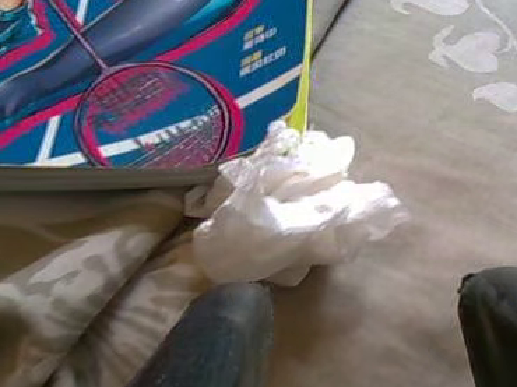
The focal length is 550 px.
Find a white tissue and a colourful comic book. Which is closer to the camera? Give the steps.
White tissue: pixel (282, 208), depth ≈ 13.2 cm
Colourful comic book: pixel (147, 64), depth ≈ 15.6 cm
Compare the depths: 13.2 < 15.6
Closer: white tissue
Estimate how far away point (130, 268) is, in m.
0.15
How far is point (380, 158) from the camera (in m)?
0.17
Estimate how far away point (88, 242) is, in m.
0.14
